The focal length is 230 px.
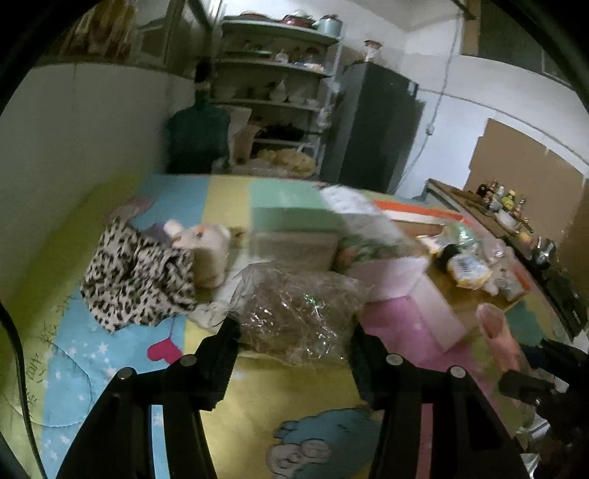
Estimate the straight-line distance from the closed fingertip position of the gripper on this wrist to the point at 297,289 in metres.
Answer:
0.038

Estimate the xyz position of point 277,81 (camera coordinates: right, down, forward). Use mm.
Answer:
(-136, -1542, 1539)

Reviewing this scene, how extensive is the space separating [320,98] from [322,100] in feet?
0.215

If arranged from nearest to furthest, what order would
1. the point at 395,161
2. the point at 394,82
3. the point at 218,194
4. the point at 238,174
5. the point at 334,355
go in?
the point at 334,355, the point at 218,194, the point at 238,174, the point at 394,82, the point at 395,161

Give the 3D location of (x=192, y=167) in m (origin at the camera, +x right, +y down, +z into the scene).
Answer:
(-0.409, -0.371, 0.811)

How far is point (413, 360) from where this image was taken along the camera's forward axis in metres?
0.154

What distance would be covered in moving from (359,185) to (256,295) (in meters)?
2.126

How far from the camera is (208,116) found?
0.710 meters

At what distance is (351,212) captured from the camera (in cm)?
20.4

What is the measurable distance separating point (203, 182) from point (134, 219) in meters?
0.139

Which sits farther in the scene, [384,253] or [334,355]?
[384,253]

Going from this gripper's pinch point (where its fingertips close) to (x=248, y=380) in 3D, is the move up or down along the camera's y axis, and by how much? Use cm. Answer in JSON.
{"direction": "down", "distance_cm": 4.5}

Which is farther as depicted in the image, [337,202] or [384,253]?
[337,202]

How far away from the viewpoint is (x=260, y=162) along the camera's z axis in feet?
3.881

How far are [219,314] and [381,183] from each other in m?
2.247

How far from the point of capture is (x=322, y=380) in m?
0.138

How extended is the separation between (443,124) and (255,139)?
5.361ft

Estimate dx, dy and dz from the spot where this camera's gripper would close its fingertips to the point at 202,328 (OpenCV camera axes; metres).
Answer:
(-0.066, 0.017, 0.021)

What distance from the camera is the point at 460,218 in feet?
1.255

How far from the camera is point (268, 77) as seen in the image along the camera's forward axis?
1507 millimetres

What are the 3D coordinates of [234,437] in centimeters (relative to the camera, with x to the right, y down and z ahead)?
(-3.4, 10.6, 9.9)

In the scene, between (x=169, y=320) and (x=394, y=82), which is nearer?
(x=169, y=320)

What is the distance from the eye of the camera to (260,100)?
1.512 metres

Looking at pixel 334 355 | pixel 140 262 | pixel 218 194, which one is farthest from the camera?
pixel 218 194

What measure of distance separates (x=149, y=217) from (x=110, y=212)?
0.263 feet

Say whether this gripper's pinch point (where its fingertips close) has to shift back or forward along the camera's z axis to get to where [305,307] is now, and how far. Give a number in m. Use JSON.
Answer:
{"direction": "back", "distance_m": 0.035}

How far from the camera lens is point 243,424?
4.19 inches
